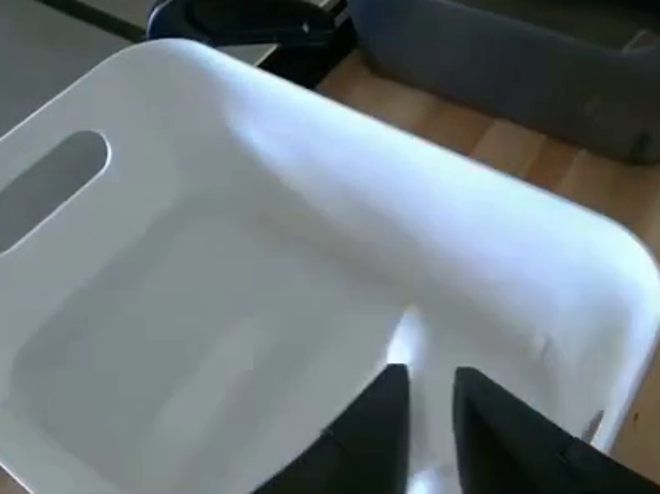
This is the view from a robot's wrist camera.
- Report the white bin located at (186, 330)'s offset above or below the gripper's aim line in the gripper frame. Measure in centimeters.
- Shift 2.9 centimeters down.
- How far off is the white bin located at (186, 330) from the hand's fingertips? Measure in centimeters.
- Distance is 14.0 centimeters.
